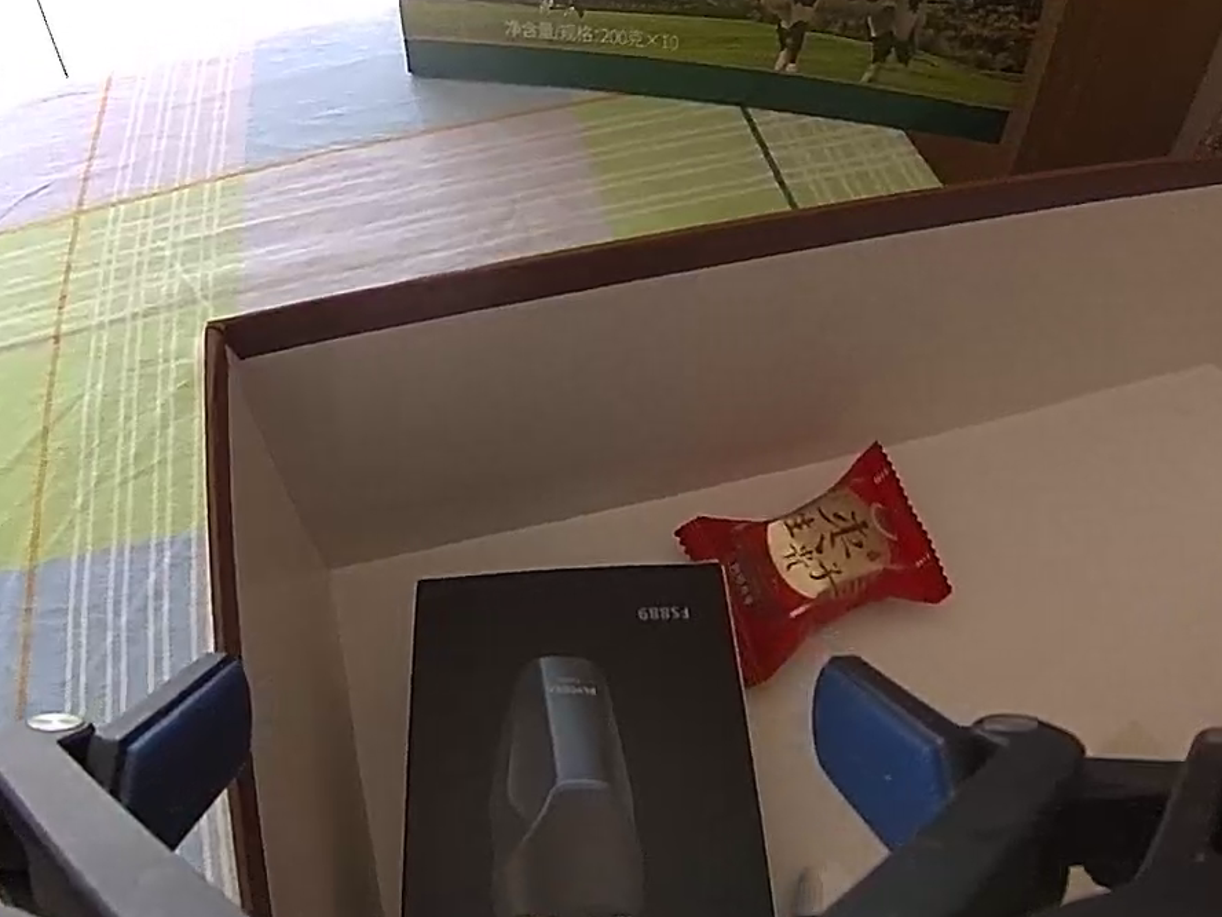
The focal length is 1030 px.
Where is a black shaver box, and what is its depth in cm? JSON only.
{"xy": [580, 746], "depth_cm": 22.5}
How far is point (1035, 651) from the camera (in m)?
0.283
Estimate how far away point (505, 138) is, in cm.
42.9
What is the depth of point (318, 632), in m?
0.268
